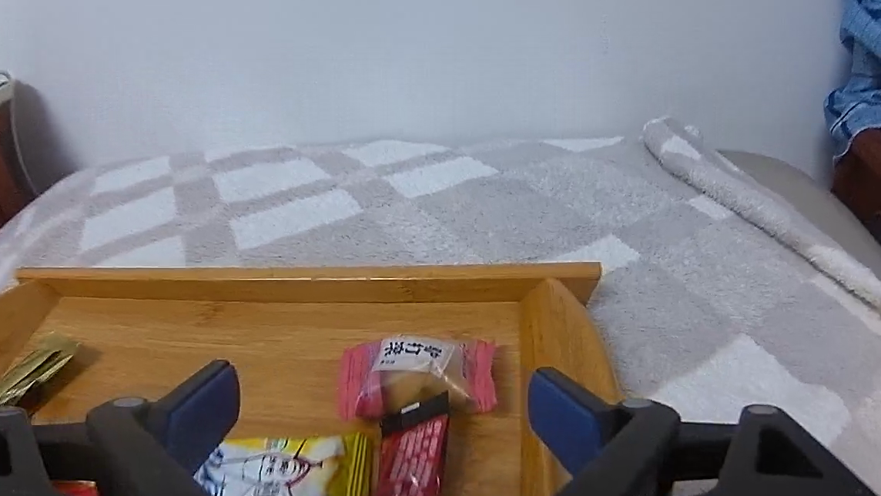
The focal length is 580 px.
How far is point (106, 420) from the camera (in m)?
0.085
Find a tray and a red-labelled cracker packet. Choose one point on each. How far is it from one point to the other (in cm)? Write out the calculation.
Tray: pixel (145, 326), depth ≈ 31.1 cm
Red-labelled cracker packet: pixel (385, 375), depth ≈ 23.4 cm
Difference in the image plane ≈ 14.0 cm
Depth difference = 31.1 - 23.4 = 7.7 cm
Total distance = sqrt(difference in the image plane^2 + depth difference^2) = sqrt(14.0^2 + 7.7^2) = 16.0 cm
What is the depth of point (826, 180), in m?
0.504
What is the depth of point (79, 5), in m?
0.567
